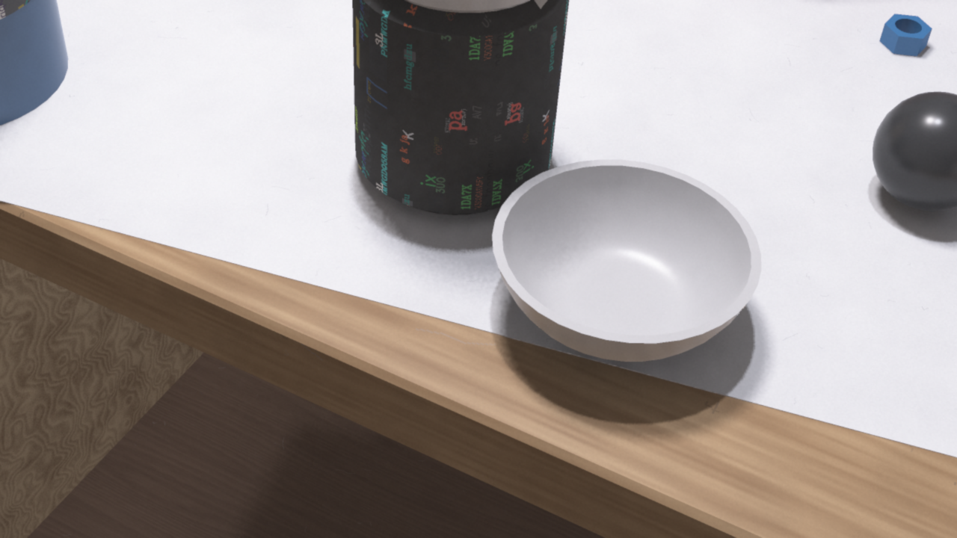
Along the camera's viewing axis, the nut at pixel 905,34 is 518 mm out.
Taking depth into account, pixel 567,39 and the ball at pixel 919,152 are 149 mm apart.
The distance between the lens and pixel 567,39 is 519 mm.
